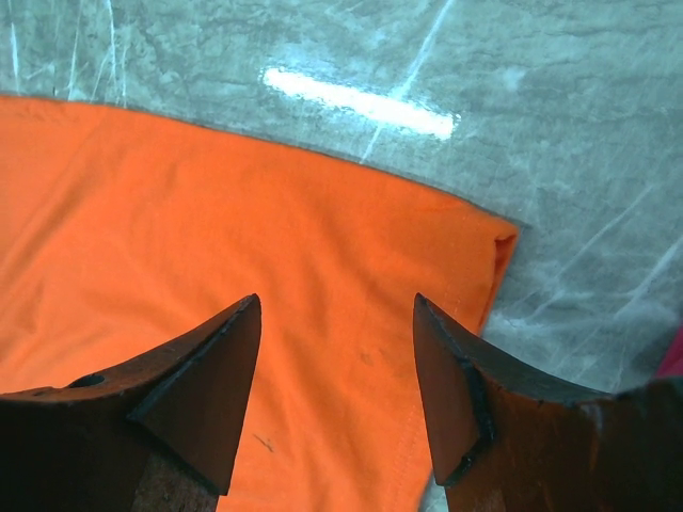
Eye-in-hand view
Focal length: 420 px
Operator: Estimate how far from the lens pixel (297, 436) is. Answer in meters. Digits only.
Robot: 0.24
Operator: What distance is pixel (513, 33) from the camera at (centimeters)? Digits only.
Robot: 15
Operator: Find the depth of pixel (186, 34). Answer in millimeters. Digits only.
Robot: 213
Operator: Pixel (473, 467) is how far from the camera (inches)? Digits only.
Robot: 3
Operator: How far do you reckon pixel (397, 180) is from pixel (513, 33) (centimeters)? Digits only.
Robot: 7
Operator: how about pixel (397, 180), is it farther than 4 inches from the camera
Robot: yes
